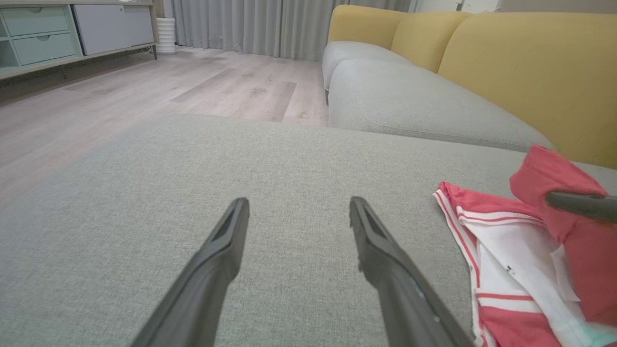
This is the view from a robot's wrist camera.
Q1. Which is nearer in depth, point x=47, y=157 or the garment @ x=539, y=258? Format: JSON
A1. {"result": "garment @ x=539, y=258"}

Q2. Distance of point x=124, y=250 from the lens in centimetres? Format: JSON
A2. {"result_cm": 19.8}

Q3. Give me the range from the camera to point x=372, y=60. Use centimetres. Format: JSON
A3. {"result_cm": 144.6}

